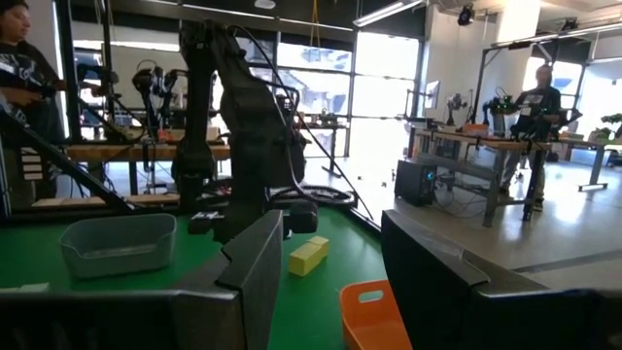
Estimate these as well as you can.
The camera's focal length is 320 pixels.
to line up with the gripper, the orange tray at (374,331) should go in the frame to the left.
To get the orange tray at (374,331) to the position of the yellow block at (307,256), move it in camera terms 3 in to the left, 2 in up and 5 in forward.
